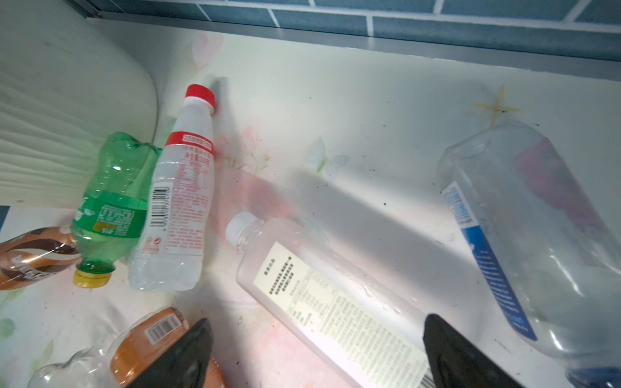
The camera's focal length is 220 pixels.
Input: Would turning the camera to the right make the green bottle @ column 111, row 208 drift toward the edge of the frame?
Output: Yes
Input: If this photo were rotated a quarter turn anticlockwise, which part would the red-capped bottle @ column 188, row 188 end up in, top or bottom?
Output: Bottom
